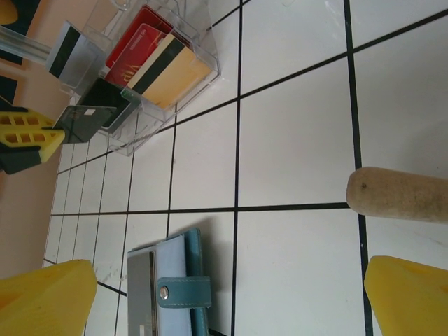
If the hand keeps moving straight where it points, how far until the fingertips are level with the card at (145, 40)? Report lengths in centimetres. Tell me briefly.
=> 21.9 centimeters ahead.
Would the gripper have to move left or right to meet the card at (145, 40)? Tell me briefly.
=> Left.
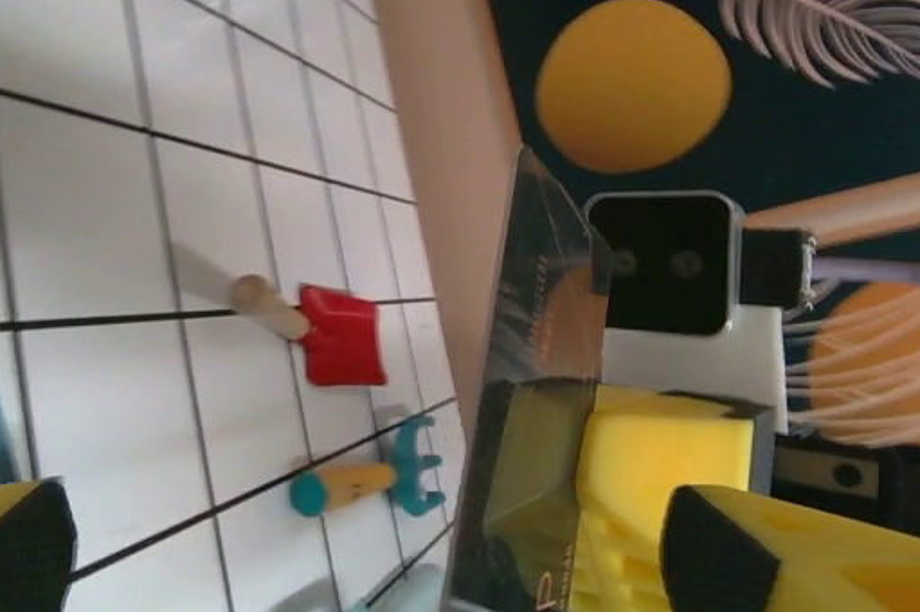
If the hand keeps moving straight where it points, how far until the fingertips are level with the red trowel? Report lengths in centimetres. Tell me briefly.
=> 35.0 centimeters ahead.
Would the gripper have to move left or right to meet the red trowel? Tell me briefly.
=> Left.
